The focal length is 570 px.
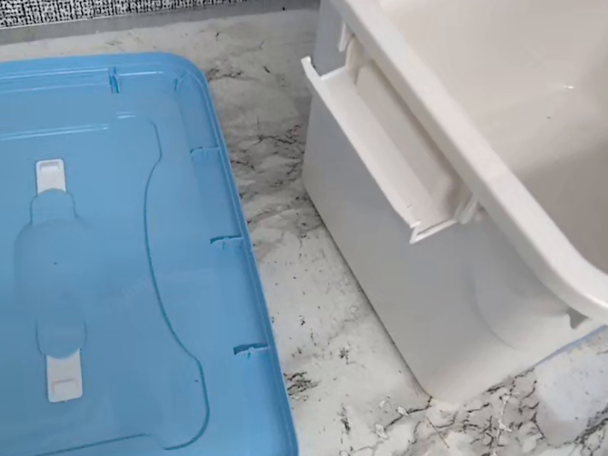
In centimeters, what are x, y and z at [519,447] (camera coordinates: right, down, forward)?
(12.7, 12.3, 35.1)

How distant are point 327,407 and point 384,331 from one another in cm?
6.3

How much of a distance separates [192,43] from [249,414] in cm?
30.3

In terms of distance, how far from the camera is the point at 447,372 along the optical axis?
12.57 inches

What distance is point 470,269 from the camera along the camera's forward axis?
26.4 cm

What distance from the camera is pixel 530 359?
279 millimetres

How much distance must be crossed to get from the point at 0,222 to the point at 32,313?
0.225ft

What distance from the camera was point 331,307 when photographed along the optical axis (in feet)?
1.235

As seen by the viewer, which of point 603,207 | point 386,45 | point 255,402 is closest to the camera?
point 386,45

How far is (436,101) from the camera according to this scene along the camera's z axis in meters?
0.239

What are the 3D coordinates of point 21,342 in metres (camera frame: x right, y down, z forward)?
(-0.166, 0.064, 0.317)

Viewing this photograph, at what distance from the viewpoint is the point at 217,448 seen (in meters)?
0.309

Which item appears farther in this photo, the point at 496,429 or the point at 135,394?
the point at 496,429

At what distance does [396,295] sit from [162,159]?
189 mm

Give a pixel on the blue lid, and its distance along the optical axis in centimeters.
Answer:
(55, 317), 32.9 centimeters

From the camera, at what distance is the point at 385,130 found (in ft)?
0.833

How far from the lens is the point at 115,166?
15.63 inches

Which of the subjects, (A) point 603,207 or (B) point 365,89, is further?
(A) point 603,207
